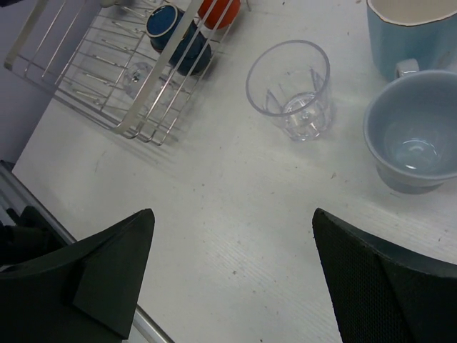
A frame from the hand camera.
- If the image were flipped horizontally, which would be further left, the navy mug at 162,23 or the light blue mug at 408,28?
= the light blue mug
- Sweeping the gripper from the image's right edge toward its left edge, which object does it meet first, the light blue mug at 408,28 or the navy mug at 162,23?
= the light blue mug
